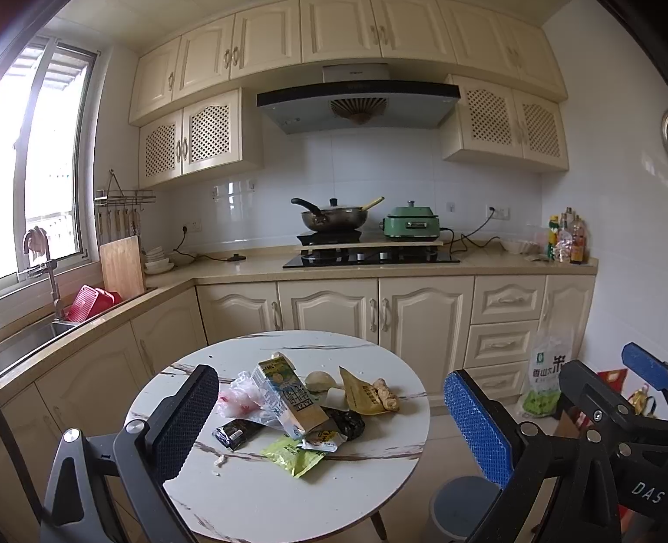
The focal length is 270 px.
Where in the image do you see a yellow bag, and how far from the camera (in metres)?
(365, 395), 0.390 metres

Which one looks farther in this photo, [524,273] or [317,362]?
[524,273]

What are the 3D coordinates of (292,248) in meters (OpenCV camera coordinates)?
(-0.234, -0.134, 1.527)

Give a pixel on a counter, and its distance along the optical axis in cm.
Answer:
[480, 263], 101.6 cm

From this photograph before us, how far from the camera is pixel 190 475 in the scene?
0.24m

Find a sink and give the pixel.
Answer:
(21, 341)

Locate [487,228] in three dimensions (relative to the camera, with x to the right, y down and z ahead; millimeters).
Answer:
(924, -276, 1422)

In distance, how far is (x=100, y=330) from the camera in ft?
1.79

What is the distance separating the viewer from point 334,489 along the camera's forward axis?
0.23 metres

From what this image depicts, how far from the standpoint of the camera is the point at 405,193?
1442 millimetres

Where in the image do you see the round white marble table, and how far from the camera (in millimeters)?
[259, 506], 206 millimeters

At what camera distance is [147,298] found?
2.585ft

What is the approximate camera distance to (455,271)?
965 millimetres

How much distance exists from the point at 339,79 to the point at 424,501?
69.92 inches

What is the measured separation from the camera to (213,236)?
62.46 inches

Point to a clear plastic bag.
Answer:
[242,395]

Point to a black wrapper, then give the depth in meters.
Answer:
(235, 432), 0.317 meters

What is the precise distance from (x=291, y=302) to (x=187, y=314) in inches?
18.00

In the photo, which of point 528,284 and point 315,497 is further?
point 528,284

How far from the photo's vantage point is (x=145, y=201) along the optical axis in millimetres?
1307

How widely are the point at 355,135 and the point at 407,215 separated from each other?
675mm

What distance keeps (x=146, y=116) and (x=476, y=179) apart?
196.4 centimetres

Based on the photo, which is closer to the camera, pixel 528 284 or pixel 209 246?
pixel 528 284
